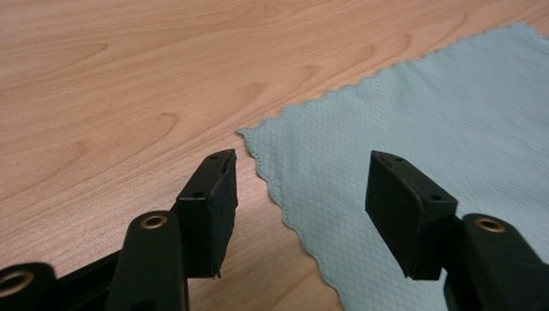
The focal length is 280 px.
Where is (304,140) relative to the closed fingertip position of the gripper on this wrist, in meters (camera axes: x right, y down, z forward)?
(0.006, -0.015, 0.030)

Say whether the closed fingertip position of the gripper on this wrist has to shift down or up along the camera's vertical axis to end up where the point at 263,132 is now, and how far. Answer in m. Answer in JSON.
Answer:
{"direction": "up", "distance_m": 0.019}

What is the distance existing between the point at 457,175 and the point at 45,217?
190mm

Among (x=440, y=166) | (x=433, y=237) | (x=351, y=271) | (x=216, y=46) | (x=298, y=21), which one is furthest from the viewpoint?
(x=298, y=21)

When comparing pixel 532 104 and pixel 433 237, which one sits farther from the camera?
pixel 532 104

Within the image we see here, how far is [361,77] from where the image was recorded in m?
0.172

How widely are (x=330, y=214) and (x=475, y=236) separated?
0.227 feet

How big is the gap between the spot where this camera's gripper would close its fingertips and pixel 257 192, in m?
0.024

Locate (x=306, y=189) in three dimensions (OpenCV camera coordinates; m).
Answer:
(0.015, 0.016, 0.131)

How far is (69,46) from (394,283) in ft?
0.669

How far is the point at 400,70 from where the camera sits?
178 millimetres

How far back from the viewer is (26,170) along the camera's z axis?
12.0 cm

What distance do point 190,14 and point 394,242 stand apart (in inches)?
6.98

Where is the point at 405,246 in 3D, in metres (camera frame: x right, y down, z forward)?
(0.034, 0.024, 0.073)

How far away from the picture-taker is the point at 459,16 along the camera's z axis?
0.714 ft

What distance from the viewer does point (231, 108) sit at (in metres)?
0.149

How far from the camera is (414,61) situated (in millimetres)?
185

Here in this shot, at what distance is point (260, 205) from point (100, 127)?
8.5cm

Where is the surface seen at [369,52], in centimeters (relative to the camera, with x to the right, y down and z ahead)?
(6.2, -6.8, 18.4)

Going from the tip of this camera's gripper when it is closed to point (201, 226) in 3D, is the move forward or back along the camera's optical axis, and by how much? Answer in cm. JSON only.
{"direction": "back", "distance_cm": 4.4}

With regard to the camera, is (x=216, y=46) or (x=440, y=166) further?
(x=216, y=46)

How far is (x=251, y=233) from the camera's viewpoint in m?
0.118

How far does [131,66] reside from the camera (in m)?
0.154

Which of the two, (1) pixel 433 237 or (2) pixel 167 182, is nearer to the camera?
(1) pixel 433 237

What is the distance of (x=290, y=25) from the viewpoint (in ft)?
0.615

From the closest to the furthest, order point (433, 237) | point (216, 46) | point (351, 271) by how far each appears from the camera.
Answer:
point (433, 237)
point (351, 271)
point (216, 46)

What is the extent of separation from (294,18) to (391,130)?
10.2cm
